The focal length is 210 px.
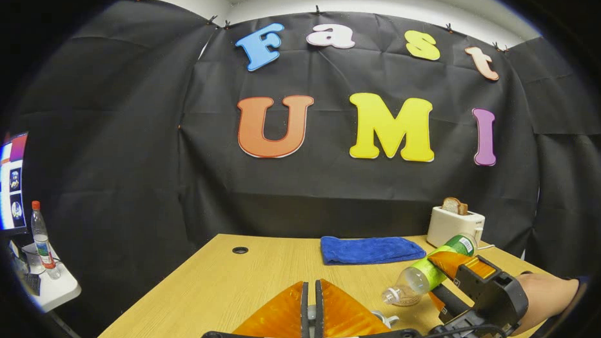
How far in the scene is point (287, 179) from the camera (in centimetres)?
76.2

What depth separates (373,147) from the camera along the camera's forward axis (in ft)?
2.423

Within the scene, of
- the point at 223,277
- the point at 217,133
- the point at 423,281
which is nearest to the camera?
the point at 423,281

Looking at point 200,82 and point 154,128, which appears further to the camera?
point 200,82

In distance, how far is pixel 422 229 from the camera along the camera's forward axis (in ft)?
2.242

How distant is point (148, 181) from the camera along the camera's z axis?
643mm

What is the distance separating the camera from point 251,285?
1.325 feet

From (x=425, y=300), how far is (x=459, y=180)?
602 millimetres

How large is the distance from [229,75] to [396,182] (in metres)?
0.902

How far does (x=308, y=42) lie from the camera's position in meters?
0.813

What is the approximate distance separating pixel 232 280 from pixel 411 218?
2.188 ft

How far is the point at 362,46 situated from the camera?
0.782m

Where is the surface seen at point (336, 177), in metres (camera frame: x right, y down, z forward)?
(0.132, 0.032, 0.740)

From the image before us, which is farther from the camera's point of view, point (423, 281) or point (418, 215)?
point (418, 215)

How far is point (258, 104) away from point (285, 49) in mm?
364

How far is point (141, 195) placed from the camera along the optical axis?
1.980 feet

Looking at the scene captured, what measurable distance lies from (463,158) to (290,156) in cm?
71.7

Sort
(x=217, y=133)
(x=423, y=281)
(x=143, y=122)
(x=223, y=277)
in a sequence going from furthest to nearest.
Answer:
(x=217, y=133)
(x=143, y=122)
(x=223, y=277)
(x=423, y=281)

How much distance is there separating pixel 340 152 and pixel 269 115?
33.2 cm

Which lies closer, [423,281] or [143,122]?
[423,281]

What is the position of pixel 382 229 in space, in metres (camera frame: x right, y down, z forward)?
(0.313, 0.255, 0.703)

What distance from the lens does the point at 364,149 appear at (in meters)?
0.742

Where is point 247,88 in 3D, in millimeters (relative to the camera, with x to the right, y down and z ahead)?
(-236, -414, 840)
